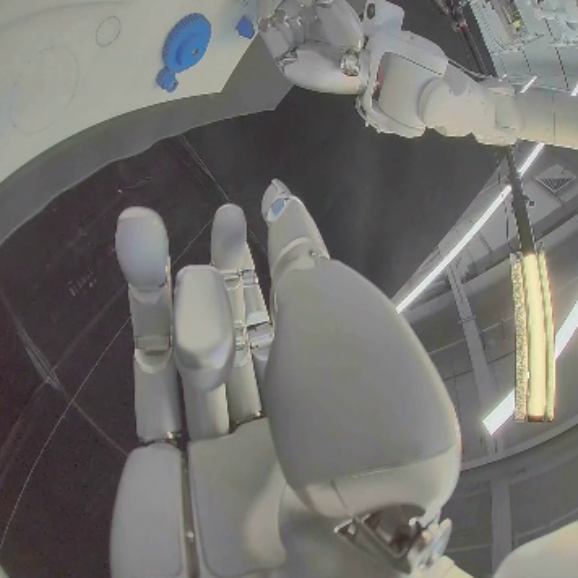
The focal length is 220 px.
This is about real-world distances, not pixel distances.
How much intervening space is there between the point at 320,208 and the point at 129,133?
0.949 meters

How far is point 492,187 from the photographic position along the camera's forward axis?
6.713 feet

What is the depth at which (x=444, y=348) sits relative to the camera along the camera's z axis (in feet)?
7.653

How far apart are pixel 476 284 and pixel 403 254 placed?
7.082 feet

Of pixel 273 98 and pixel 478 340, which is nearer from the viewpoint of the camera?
pixel 273 98

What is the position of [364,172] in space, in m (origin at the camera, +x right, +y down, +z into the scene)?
(0.379, -0.471, 1.006)

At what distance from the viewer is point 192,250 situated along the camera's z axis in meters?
0.799

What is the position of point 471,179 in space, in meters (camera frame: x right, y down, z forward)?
(1.150, -0.556, 1.019)

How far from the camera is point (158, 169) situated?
27.95 inches

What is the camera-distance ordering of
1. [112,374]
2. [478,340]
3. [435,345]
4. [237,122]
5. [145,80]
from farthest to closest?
[435,345]
[478,340]
[237,122]
[112,374]
[145,80]

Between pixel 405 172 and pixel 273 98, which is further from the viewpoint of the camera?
pixel 405 172

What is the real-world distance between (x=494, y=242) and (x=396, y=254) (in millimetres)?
2457

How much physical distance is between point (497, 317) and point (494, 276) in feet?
1.828

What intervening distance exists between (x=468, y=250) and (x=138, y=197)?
3496 mm

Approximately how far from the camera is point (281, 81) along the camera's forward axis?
527 millimetres

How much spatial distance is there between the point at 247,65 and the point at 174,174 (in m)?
0.582

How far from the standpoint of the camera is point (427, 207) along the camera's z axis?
3.602 ft

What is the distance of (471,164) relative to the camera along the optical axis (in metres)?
0.977

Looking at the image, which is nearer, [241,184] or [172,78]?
[172,78]

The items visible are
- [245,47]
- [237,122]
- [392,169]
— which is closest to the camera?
[245,47]

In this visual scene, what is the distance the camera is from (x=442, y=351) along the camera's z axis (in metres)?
2.351

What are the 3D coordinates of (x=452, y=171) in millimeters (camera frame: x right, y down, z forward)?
(962, -560, 1001)

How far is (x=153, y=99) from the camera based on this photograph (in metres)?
0.205
